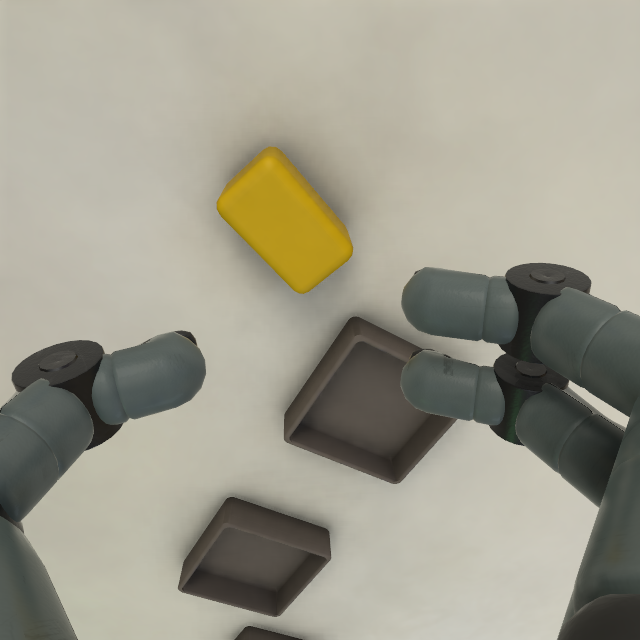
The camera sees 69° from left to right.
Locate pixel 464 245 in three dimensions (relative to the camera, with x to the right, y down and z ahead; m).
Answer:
(0.065, -0.034, 0.209)

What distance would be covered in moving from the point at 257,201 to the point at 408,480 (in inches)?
7.70

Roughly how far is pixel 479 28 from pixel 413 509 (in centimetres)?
25.7

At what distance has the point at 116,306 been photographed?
0.215m

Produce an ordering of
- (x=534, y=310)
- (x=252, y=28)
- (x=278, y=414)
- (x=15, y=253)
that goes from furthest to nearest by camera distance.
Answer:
(x=278, y=414) → (x=15, y=253) → (x=252, y=28) → (x=534, y=310)

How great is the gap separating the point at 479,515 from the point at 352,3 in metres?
0.288

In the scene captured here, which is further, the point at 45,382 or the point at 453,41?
the point at 453,41

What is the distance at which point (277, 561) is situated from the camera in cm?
30.6

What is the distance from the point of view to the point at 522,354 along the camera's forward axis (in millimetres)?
97

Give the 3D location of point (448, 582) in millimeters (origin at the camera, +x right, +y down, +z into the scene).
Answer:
(92, 188, 332)

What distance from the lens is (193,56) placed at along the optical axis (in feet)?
0.552

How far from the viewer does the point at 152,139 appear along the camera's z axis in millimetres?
181

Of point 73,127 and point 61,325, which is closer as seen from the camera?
point 73,127

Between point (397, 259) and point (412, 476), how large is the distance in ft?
0.461

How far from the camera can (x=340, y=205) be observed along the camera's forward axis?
197mm

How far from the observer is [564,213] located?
8.02 inches

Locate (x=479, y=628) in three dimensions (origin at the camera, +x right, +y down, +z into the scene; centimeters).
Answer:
(12.5, 24.2, 36.4)

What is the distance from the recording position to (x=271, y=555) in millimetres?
303

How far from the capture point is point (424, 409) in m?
0.114

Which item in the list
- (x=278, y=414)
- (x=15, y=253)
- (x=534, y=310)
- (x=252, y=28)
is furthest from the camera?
(x=278, y=414)

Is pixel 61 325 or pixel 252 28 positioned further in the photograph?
pixel 61 325

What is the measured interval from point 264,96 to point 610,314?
14.5 centimetres

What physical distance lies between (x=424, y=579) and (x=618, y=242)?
0.257 m
